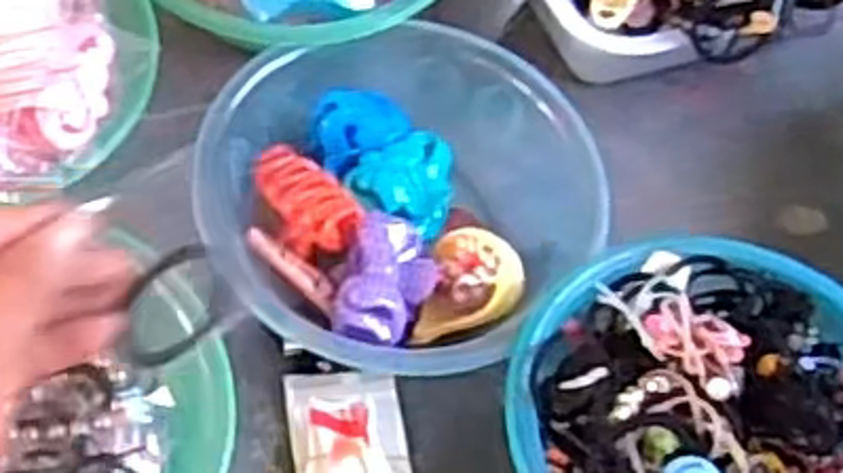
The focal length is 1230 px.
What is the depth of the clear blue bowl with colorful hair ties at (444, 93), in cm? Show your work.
Opposite edges: (191, 199), (611, 199)
Real size ≈ 25.9 cm
Apparent size = 611 - 191 = 420 px
Depth = focal length · real size / apparent size = 1230 · 25.9 / 420 = 75.8 cm
